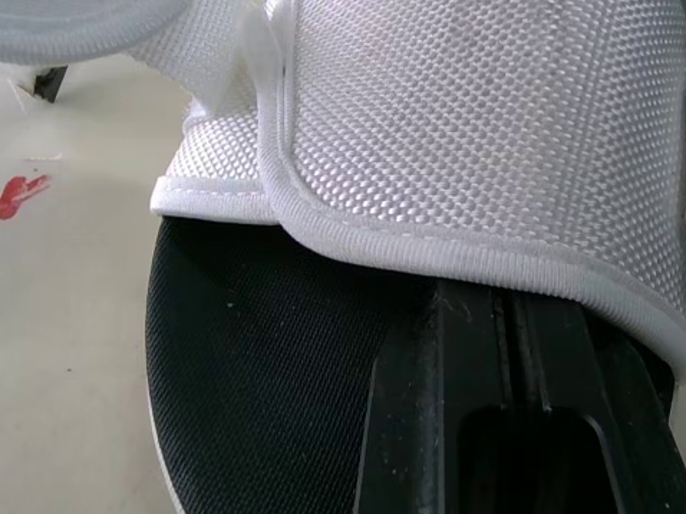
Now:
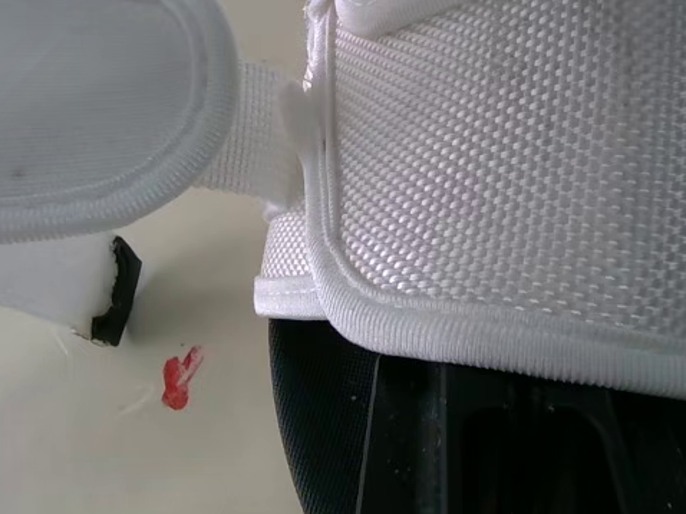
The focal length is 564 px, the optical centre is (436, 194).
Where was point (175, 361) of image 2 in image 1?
[22, 180]
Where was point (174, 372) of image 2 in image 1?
[15, 188]
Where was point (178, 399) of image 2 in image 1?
[6, 211]
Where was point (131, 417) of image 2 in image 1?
out of view
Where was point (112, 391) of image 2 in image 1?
out of view
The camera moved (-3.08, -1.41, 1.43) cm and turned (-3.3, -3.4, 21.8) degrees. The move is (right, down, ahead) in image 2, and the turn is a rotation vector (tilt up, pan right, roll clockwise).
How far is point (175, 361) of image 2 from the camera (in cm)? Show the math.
Match in image 1: (22, 180)
Lens distortion: too large to triangulate
Depth ≈ 13.3 cm
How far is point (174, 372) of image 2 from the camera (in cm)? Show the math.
Match in image 1: (15, 188)
Lens distortion: too large to triangulate
Depth ≈ 13.2 cm
